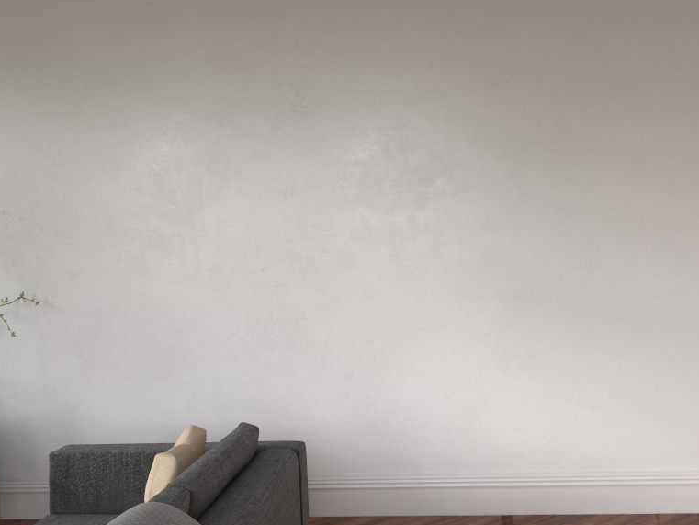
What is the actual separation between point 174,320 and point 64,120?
1.42 metres

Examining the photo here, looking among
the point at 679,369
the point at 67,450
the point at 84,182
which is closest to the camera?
the point at 67,450

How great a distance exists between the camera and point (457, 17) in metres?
4.85

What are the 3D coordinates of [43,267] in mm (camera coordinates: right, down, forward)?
(-1912, 29, 5078)

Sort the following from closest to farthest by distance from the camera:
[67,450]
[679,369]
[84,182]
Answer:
1. [67,450]
2. [679,369]
3. [84,182]

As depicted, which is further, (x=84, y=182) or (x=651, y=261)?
(x=84, y=182)

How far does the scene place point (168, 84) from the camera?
5008 mm

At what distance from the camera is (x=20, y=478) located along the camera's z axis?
5.08 m

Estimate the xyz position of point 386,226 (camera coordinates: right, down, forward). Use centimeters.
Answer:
(22, -21, 488)

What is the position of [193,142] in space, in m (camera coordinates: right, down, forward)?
(-0.96, -0.74, 4.99)

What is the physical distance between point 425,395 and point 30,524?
8.29ft

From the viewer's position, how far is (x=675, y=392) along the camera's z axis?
4.72m

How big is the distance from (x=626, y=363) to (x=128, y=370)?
2996mm

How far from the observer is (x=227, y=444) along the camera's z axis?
3.33 meters

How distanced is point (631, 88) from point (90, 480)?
11.9 feet

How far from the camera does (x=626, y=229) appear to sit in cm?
475

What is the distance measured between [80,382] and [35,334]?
415 mm

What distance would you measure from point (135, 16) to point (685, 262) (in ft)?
11.8

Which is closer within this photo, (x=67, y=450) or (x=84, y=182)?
(x=67, y=450)

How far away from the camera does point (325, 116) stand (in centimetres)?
492

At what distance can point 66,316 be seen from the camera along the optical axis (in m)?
5.06

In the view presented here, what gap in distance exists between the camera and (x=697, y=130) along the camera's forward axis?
4.71 metres

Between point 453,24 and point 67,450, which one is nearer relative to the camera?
point 67,450
